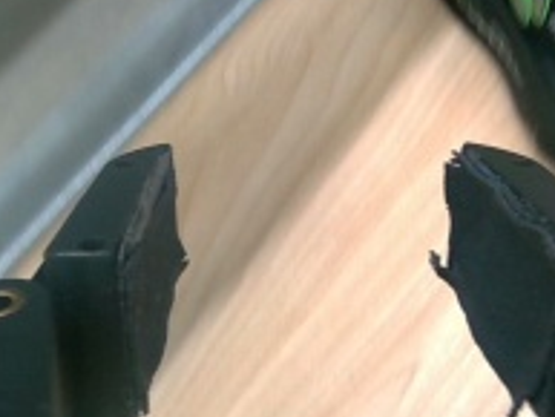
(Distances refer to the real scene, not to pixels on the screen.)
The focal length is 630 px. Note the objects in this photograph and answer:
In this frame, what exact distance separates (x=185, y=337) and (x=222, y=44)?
0.487ft

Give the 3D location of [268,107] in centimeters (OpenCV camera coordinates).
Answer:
(-0.4, -5.0, 30.9)

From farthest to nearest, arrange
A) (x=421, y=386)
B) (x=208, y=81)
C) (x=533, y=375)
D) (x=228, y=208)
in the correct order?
(x=208, y=81)
(x=228, y=208)
(x=421, y=386)
(x=533, y=375)

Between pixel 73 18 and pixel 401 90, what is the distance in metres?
0.174

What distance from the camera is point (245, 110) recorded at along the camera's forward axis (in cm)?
30.9

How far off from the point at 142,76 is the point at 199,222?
0.083 m

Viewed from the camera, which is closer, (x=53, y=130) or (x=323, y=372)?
(x=323, y=372)

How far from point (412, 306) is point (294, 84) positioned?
0.122 meters

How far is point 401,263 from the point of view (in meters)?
0.284

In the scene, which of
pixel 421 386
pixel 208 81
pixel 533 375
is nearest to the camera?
pixel 533 375

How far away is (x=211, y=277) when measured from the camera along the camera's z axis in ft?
0.932

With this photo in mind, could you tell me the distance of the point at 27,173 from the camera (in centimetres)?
30.1

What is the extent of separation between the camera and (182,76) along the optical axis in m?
0.314

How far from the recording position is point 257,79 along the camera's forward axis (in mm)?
314

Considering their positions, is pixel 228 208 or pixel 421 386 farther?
pixel 228 208

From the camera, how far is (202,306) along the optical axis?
0.919 feet

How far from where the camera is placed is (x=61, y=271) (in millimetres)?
78

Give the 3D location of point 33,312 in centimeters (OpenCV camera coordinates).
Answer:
(-2.8, 1.2, 7.2)

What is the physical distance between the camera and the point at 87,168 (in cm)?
29.9

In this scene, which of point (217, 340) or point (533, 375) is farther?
point (217, 340)

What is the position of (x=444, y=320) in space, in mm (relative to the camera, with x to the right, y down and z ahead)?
(73, 49, 275)

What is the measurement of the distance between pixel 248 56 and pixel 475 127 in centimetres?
11.8

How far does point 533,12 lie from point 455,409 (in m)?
0.176
